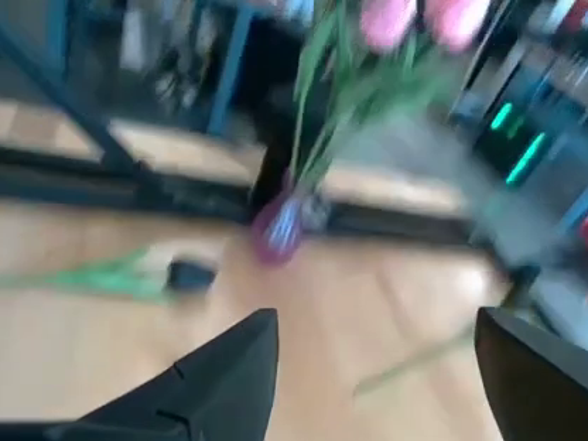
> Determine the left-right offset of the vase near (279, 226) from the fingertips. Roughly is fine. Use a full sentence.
The lateral shift required before the jaws line up with the vase near (279, 226) is 7 centimeters left.
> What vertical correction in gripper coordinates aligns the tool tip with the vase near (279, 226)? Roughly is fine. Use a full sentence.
The gripper's vertical error to the vase near (279, 226), expressed in its own frame, is 10 centimeters down.
